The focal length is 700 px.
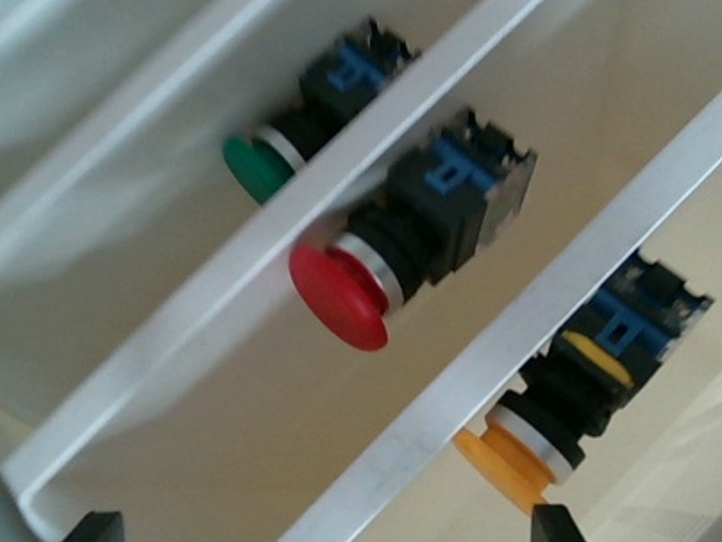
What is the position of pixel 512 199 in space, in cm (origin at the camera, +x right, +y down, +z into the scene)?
(4.8, -2.3, 21.9)

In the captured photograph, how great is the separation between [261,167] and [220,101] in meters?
0.027

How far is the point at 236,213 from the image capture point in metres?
0.285

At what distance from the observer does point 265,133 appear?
0.250m

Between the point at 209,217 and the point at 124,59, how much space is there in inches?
2.83

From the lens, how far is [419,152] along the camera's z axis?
205 mm

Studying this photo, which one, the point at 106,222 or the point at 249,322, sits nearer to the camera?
the point at 249,322

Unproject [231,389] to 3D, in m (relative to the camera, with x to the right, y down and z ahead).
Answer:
(-0.041, 0.038, 0.223)

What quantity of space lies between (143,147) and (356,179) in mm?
80

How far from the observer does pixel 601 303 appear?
19.7cm

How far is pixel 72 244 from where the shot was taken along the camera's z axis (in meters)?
0.234

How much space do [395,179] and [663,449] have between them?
32.0 cm

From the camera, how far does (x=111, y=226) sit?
9.48 inches

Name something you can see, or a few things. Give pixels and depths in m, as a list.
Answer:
- green button [301,131]: 0.251 m
- red button [399,256]: 0.201 m

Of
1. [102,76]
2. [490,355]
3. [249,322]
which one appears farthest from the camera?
[102,76]

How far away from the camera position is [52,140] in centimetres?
27.8

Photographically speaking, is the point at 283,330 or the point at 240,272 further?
the point at 283,330

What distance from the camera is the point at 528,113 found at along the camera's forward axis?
0.817 ft
